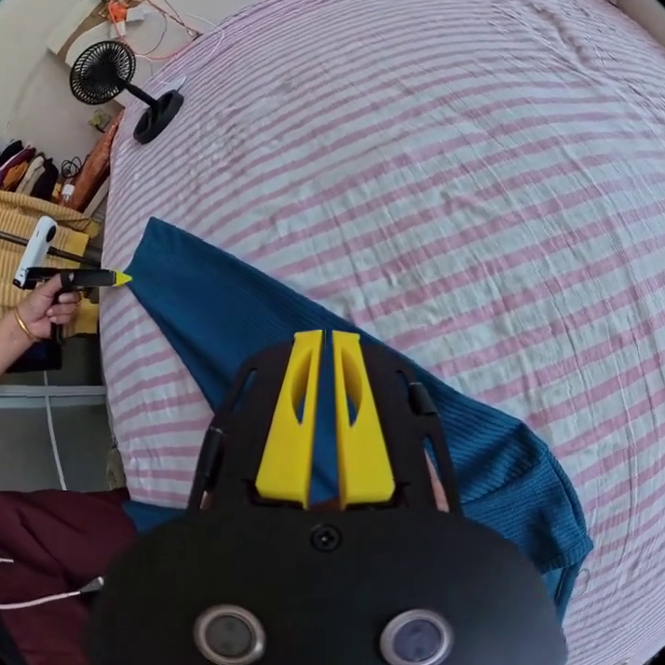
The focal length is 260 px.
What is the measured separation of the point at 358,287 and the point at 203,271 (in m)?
0.190

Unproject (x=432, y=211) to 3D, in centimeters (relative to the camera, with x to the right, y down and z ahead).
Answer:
(8.8, -10.6, 20.7)

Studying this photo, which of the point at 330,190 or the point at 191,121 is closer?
the point at 330,190

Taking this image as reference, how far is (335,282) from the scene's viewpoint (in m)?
0.231

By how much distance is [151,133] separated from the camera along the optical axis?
40.0 cm

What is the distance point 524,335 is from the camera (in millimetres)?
174

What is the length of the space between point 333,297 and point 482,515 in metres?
0.222

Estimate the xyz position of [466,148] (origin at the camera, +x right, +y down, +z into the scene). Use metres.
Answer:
(0.130, -0.178, 0.197)

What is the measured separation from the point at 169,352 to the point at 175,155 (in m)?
0.362

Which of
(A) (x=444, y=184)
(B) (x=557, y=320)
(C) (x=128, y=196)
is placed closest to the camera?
(B) (x=557, y=320)

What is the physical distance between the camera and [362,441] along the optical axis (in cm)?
7.0

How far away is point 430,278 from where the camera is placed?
204 mm

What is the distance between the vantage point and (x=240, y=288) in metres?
0.262

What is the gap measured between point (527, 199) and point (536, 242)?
4.2 centimetres

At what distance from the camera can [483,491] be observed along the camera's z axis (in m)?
0.157

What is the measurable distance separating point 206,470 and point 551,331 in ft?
0.783

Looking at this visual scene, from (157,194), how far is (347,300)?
405 millimetres

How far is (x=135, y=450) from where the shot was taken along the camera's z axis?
0.311 meters

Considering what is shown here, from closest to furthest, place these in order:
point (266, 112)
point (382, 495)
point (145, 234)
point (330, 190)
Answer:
1. point (382, 495)
2. point (330, 190)
3. point (266, 112)
4. point (145, 234)

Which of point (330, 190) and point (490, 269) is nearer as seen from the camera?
point (490, 269)

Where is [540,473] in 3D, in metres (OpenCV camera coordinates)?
(0.158, 0.106, 0.142)

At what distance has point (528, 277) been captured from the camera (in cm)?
17.5

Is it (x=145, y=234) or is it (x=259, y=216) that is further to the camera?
(x=145, y=234)
